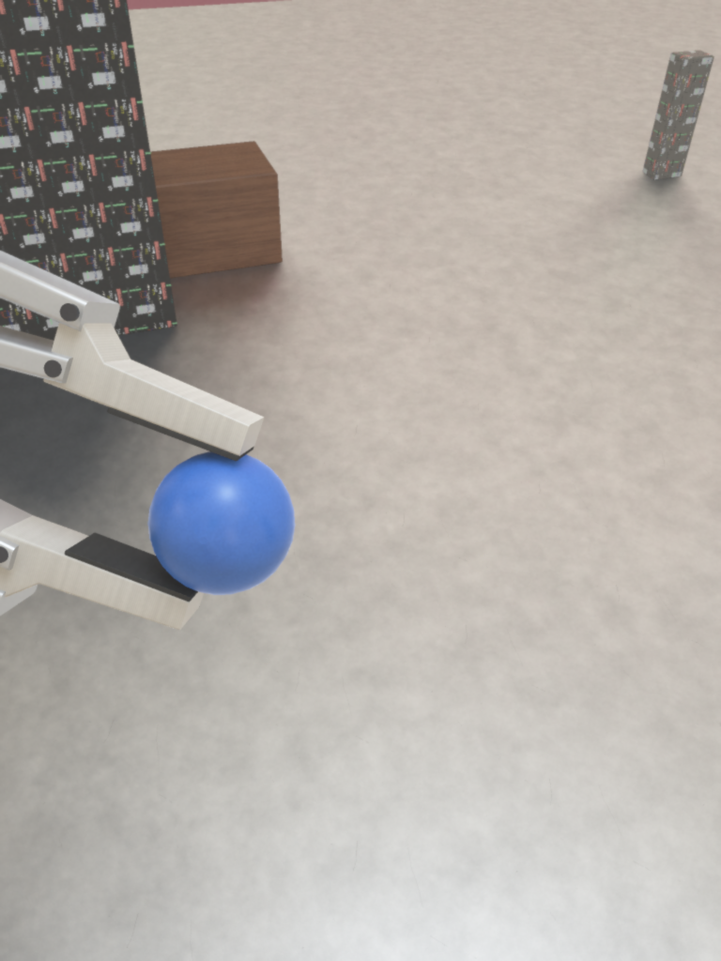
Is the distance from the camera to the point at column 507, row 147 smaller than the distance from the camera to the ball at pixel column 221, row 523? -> Nope
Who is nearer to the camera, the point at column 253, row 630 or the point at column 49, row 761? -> The point at column 49, row 761
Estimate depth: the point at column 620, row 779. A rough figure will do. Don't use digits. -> One hundred ten centimetres
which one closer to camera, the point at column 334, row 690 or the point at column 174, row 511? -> The point at column 174, row 511
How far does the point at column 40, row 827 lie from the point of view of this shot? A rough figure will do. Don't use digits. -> One hundred four centimetres
